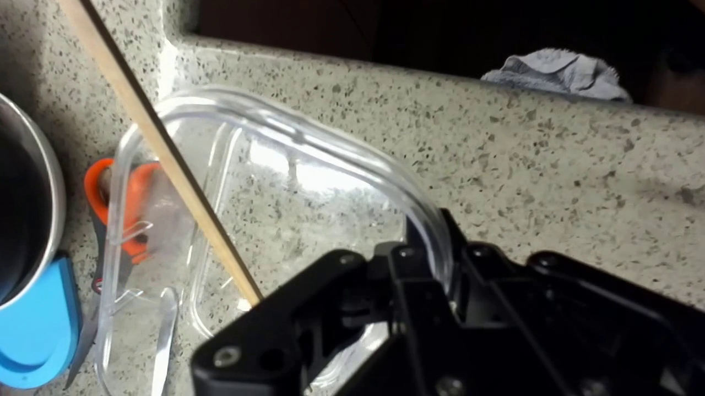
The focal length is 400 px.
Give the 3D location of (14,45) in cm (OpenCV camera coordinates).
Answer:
(-26.5, -12.0, 31.5)

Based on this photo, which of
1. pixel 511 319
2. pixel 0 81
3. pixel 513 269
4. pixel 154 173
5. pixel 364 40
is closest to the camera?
pixel 511 319

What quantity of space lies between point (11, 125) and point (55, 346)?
17.2 centimetres

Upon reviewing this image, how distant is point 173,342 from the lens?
0.305 m

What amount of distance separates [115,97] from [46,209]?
9.4cm

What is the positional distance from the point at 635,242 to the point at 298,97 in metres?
0.224

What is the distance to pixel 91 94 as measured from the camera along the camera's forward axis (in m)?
0.304

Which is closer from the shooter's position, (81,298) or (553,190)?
(553,190)

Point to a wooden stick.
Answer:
[171,160]

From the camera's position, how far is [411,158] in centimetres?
25.8

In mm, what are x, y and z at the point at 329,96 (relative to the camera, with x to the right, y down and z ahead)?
(-17, -68, 267)

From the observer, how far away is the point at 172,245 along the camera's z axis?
29.8cm

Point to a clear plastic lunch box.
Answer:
(324,156)

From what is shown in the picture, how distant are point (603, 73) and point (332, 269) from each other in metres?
0.287

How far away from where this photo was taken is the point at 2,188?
26.0 cm

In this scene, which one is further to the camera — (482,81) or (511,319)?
(482,81)

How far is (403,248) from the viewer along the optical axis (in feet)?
0.425

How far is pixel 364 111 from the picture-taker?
0.861ft

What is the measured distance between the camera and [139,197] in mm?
283
